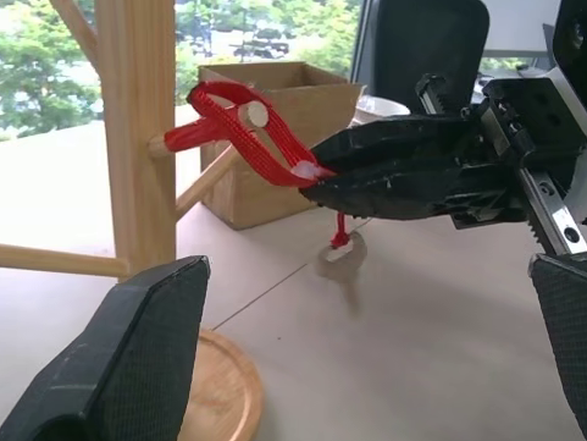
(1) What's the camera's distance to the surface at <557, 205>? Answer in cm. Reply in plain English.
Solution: I'd estimate 17.4 cm.
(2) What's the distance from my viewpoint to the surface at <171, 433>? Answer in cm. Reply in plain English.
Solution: I'd say 7.9 cm.
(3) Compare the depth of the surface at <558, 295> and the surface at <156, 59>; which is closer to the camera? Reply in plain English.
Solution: The surface at <558, 295> is nearer.
